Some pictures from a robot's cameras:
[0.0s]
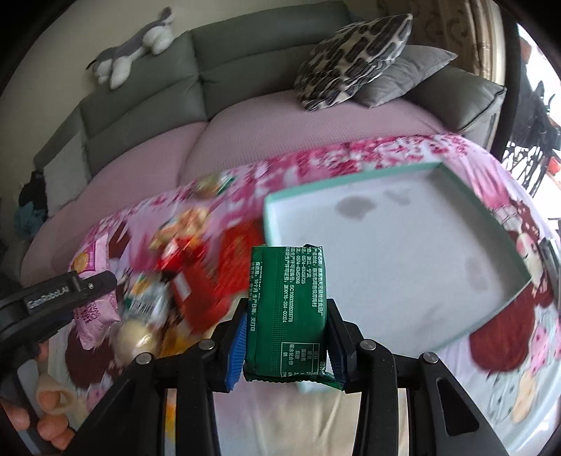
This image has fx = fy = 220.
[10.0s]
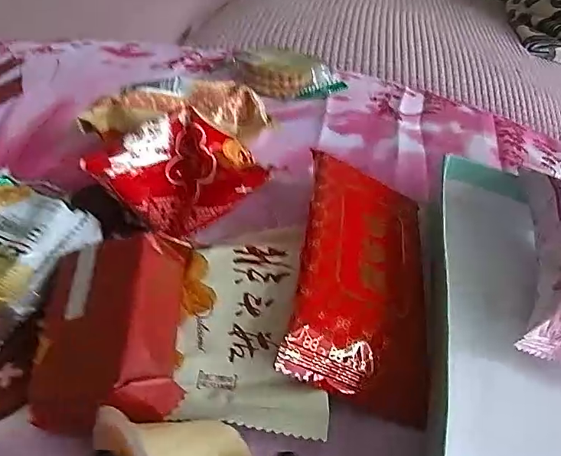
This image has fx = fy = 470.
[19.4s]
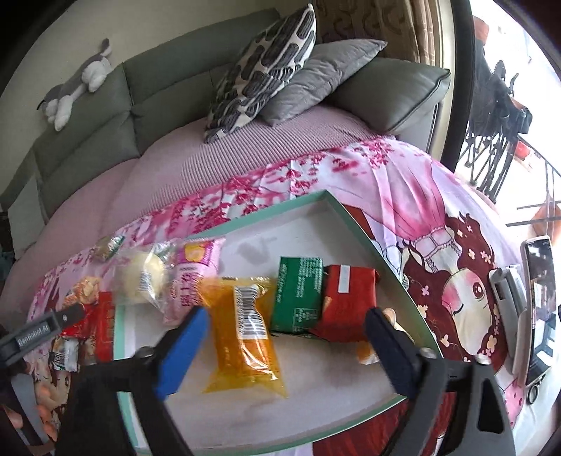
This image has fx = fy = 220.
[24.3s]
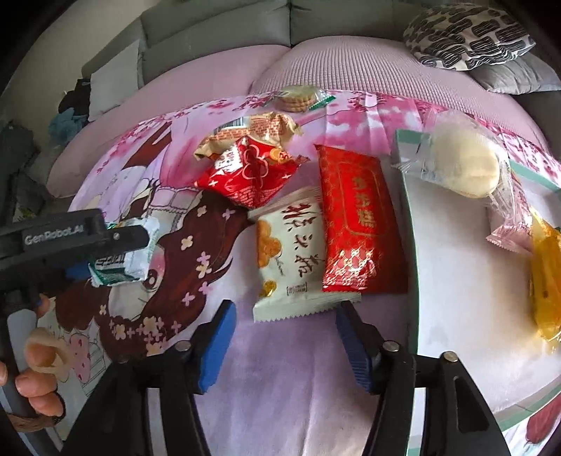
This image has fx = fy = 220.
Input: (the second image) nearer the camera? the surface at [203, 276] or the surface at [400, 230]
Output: The surface at [203, 276].
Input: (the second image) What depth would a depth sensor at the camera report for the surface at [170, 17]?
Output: Close to 502 millimetres.
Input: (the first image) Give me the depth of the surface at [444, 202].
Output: The camera is 245 millimetres from the surface at [444, 202].
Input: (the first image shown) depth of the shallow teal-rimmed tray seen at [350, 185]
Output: About 276 millimetres.
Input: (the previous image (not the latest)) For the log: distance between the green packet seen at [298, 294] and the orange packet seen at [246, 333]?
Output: Around 55 millimetres.
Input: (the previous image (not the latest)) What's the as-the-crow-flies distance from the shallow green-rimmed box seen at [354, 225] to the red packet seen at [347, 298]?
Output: 89 millimetres
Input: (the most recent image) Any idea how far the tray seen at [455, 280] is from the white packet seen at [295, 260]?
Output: Close to 113 millimetres.
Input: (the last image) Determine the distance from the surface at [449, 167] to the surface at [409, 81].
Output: approx 278 millimetres
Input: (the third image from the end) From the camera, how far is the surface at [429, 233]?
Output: It's about 212 millimetres away.
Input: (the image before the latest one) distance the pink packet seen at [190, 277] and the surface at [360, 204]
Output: 223 millimetres
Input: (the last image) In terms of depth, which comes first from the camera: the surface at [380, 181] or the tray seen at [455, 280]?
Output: Looks like the tray seen at [455, 280].
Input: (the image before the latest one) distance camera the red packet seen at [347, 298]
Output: I'd say 158 millimetres.
